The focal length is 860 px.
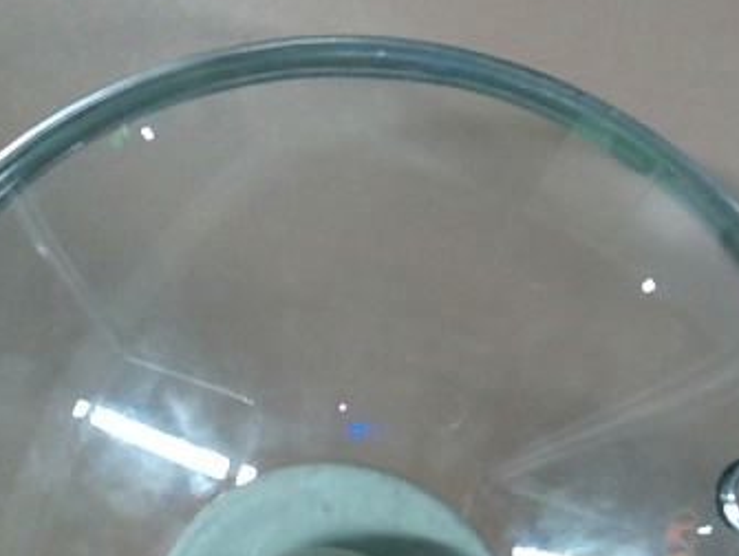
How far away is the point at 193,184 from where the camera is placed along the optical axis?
26.2 centimetres

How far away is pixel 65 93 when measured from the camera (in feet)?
1.020

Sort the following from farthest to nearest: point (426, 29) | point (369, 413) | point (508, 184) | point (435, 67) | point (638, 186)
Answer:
point (426, 29) → point (369, 413) → point (508, 184) → point (638, 186) → point (435, 67)

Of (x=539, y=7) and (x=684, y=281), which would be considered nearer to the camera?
(x=684, y=281)

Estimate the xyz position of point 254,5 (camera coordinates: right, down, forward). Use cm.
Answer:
(-3.8, -9.1, 29.6)

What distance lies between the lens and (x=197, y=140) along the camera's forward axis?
261 millimetres

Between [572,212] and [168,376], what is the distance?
4.84 inches

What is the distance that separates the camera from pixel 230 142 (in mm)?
261

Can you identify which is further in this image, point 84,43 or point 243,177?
point 84,43

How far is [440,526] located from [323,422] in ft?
0.331

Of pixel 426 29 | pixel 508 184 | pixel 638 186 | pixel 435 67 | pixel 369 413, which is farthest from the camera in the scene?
pixel 426 29

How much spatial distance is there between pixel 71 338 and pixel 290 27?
12.9cm

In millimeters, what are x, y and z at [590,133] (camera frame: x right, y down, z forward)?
(50, -33, 198)

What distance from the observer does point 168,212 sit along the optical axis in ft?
0.855

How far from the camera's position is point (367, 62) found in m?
0.197

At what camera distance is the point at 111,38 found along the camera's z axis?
0.306 metres

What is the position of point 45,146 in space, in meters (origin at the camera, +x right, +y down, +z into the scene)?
(-0.070, -0.028, 0.189)

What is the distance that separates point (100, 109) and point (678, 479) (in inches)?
6.99

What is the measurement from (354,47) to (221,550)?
0.369ft

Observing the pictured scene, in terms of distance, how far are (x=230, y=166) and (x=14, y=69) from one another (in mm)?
107

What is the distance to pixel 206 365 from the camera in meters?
0.248

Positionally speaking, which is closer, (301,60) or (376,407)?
(301,60)

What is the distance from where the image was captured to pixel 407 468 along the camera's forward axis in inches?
10.37
